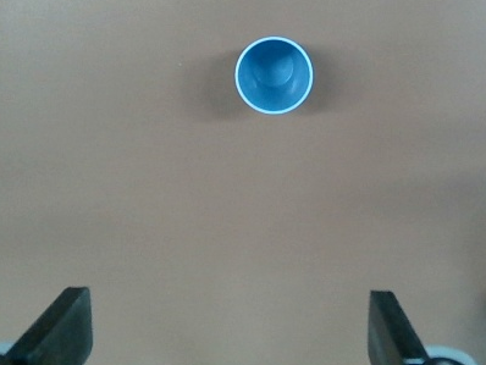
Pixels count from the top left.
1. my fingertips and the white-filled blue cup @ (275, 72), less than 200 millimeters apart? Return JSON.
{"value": false}
